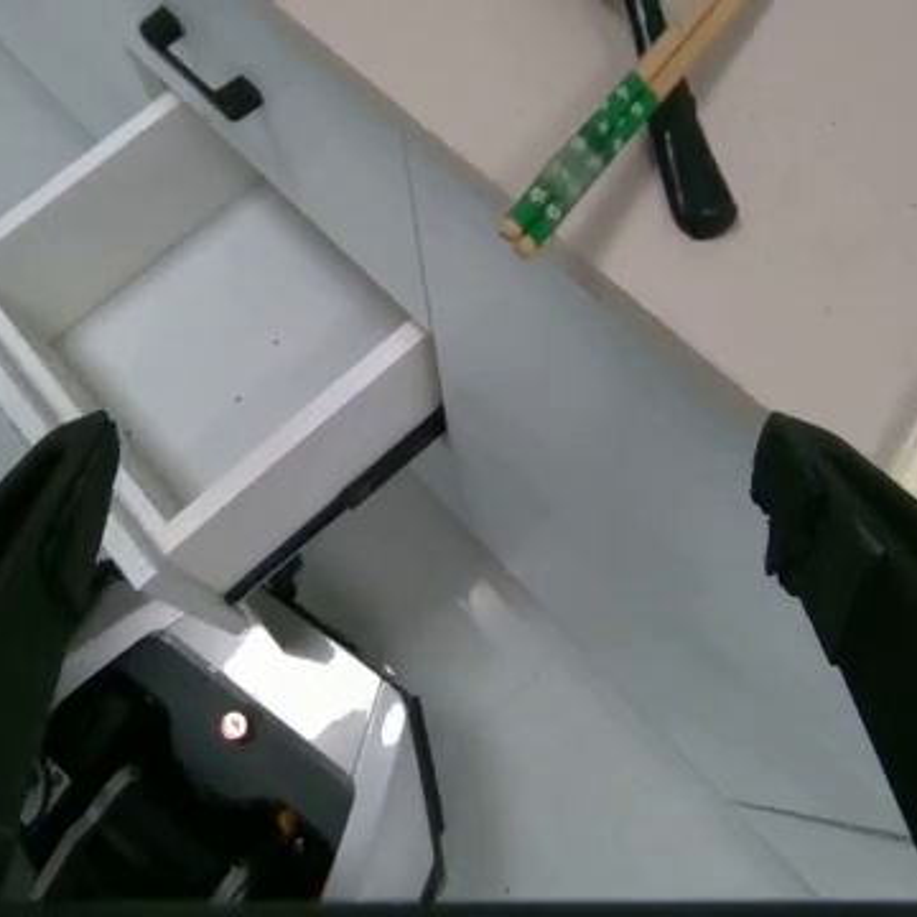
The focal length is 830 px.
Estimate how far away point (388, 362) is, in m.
0.570
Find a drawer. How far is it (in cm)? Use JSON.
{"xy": [151, 301], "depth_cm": 77.5}
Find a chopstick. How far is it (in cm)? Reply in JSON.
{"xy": [571, 169], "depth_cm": 24.2}
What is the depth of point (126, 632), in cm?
79.8
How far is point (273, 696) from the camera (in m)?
0.795
